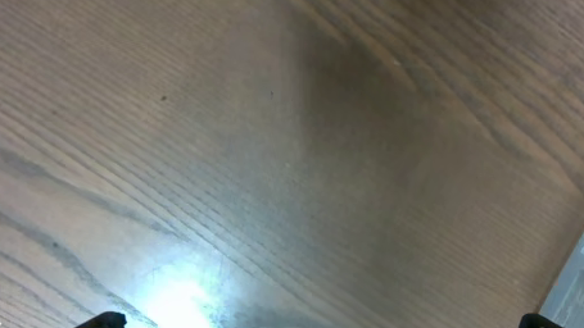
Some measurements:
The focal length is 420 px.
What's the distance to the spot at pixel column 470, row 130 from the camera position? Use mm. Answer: roughly 310 mm
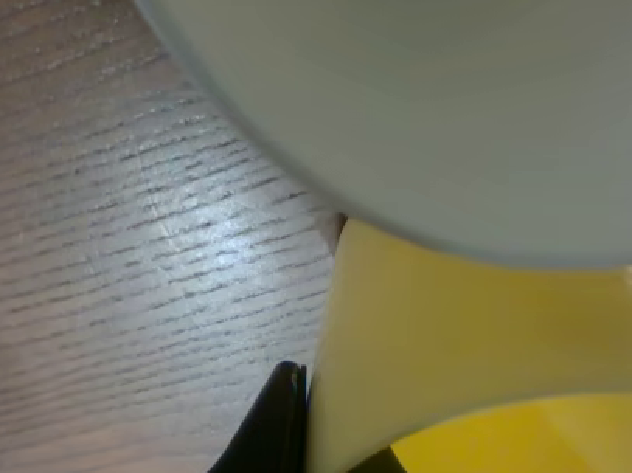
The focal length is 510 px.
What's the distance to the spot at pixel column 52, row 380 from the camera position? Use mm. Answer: roughly 161 mm
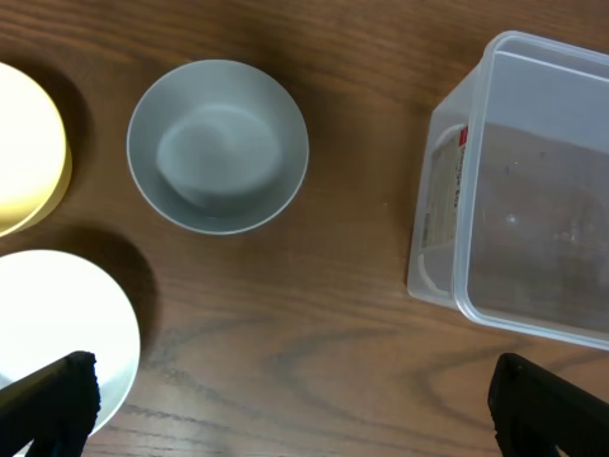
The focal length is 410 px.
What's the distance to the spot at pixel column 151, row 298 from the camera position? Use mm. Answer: roughly 296 mm
